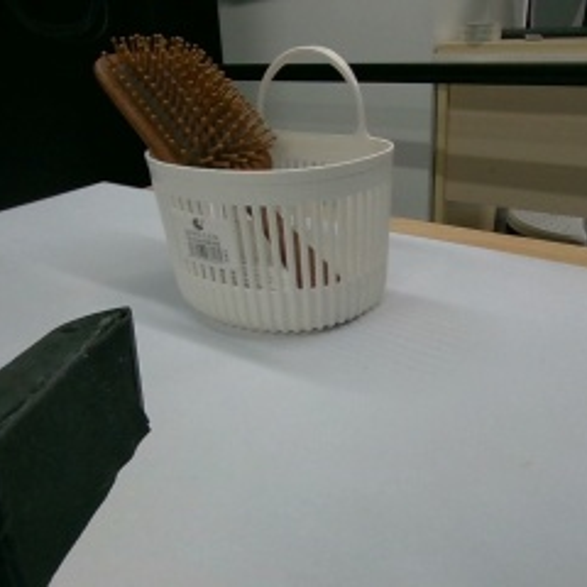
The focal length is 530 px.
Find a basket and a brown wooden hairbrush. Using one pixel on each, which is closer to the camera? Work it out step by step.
Basket: at (277, 231), depth ≈ 28.9 cm
Brown wooden hairbrush: at (201, 128), depth ≈ 34.2 cm
Comparison: 28.9 < 34.2
Closer: basket
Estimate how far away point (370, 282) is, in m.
0.332
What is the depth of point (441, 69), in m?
1.104
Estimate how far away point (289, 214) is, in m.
0.285
